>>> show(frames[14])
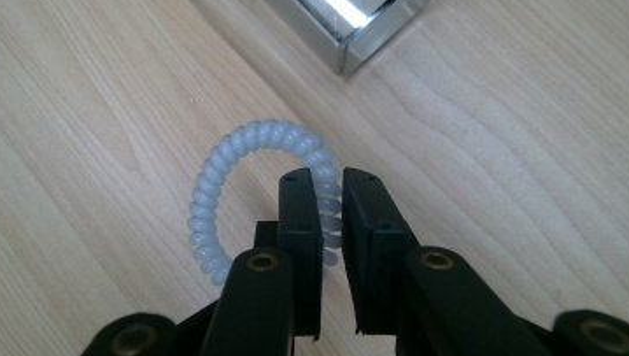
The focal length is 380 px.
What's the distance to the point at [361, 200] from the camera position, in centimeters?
8.6cm
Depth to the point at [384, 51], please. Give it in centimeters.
16.8cm
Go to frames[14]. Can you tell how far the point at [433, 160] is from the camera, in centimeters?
16.5cm
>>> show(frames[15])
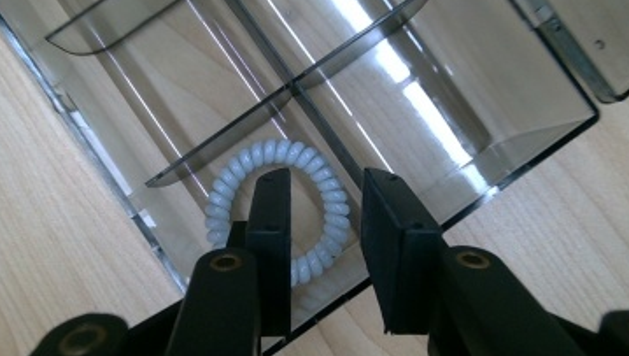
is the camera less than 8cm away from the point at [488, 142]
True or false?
False
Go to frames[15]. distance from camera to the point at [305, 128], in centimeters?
14.5cm
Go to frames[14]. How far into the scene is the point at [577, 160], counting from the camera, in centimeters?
16.5cm
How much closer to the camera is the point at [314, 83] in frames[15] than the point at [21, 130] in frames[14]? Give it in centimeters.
2.4cm
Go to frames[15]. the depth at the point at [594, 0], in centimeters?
15.5cm
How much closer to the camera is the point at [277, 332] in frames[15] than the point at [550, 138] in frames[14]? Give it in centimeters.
9.3cm
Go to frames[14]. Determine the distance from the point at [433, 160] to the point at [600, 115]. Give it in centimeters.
7.3cm
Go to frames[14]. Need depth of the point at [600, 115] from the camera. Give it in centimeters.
16.7cm
